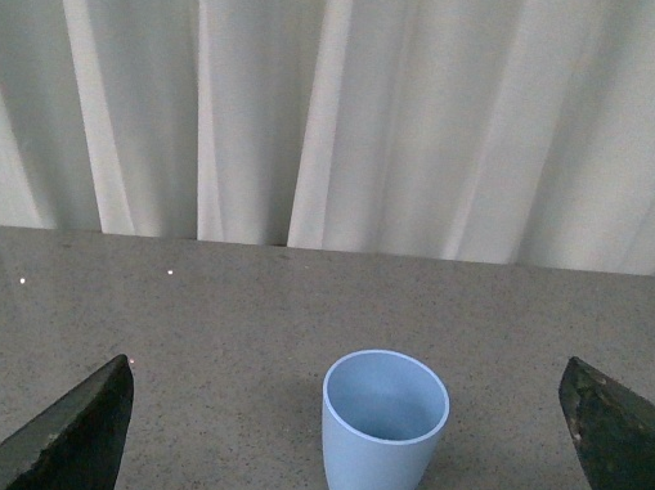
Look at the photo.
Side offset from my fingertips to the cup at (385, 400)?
5.7 cm right
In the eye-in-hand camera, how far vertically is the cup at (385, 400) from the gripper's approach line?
19.9 cm down
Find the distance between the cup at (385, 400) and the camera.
approximately 37.1 cm
